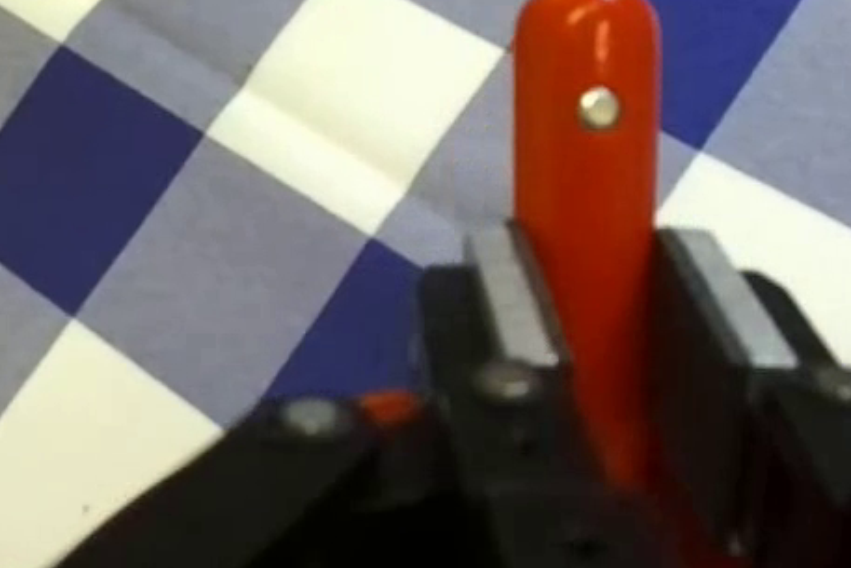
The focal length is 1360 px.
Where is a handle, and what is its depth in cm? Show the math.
Location: (589, 75)
Edges: (522, 229), (652, 229)
Size in the image = 652 - 522 = 130 px
Actual size ≈ 1.5 cm
Distance = focal length · actual size / size in the image = 1360 · 1.5 / 130 = 15.7 cm
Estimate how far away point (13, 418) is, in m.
0.25
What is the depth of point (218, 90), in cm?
26.8
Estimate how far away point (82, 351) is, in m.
0.25
